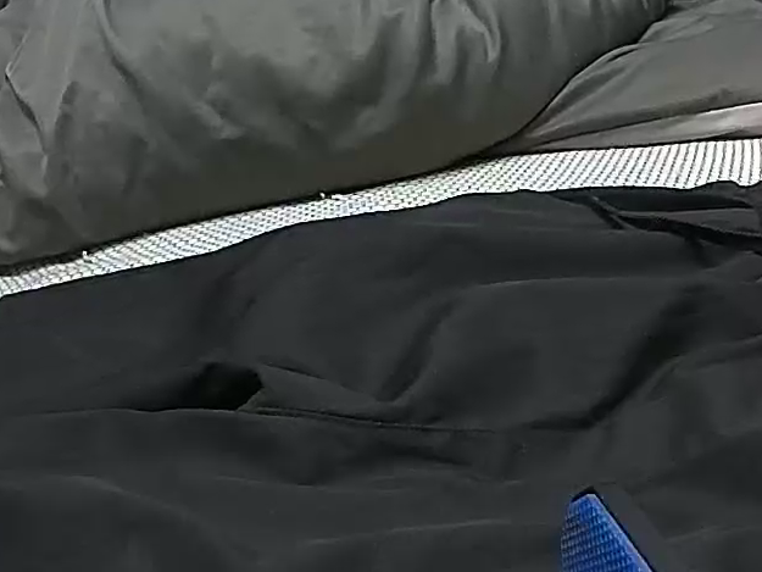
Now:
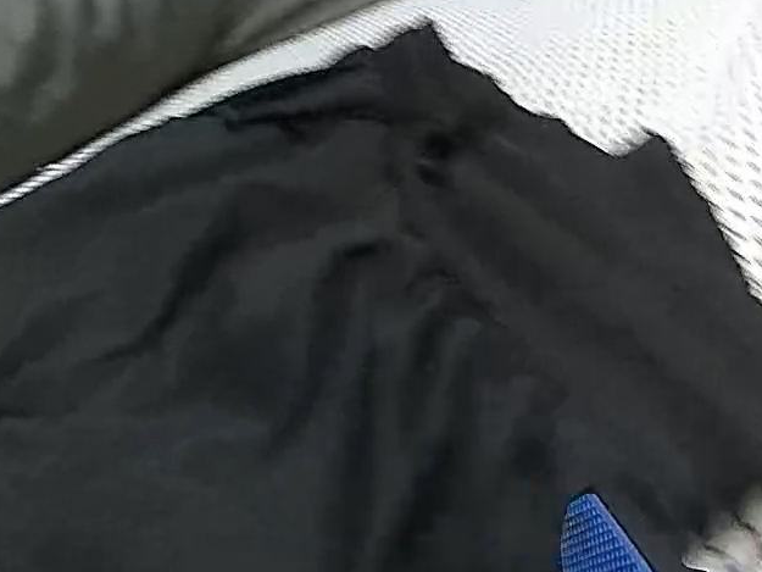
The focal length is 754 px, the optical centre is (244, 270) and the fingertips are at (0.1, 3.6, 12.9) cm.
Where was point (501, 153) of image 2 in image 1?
out of view
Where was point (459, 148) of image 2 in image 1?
out of view
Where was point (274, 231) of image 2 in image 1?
[721, 338]
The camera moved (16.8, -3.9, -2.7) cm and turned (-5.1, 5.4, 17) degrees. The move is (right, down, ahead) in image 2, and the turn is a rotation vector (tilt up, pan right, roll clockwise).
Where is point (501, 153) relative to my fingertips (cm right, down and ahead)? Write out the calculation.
Same point in image 1: out of view, so can't triangulate
Depth by eye ~ 25.4 cm
Right of the camera ~ 9.1 cm
Down from the camera ~ -4.2 cm
From the fingertips = (right, down, depth) - fingertips = (9.1, -4.2, 25.4) - (0.1, 3.6, 12.9) = (9.0, -7.8, 12.5) cm
Between the fingers? no
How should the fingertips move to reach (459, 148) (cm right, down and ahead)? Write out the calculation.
Same point in image 1: out of view, so can't triangulate
Depth by eye ~ 28.2 cm
Right of the camera ~ 8.3 cm
Down from the camera ~ -4.8 cm
From the fingertips = (right, down, depth) - fingertips = (8.3, -4.8, 28.2) - (0.1, 3.6, 12.9) = (8.2, -8.4, 15.3) cm
Between the fingers? no
